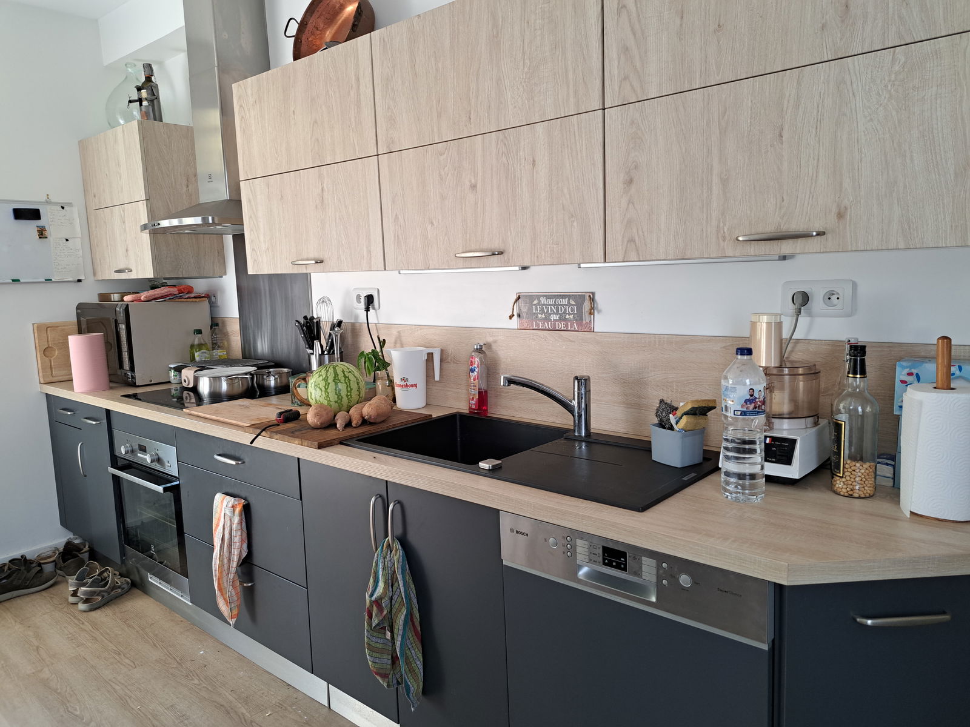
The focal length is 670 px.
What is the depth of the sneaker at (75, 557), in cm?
339.4
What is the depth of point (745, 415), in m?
1.409
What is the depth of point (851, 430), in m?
1.421
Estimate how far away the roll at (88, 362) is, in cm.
322.2
